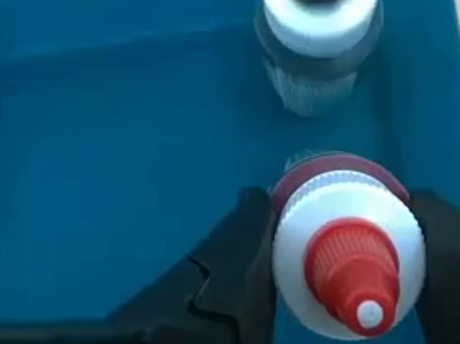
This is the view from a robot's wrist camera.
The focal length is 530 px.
To be horizontally centred in the wrist-camera photo, does the red cap near (350, 252) need to move right or left?
[A] left [B] right
A
Say whether the tiny bottle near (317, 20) appears up or down from the red cap near (350, 252) in the image.
[A] up [B] down
A
is a 3.2cm opening between the fingers wide enough for the red cap near (350, 252)?
[A] Yes [B] No
A
Thinking about the tiny bottle, would the red cap near (350, 252) need to go farther away from the camera or closer to the camera to end up in the same spot?
[A] closer [B] farther
B
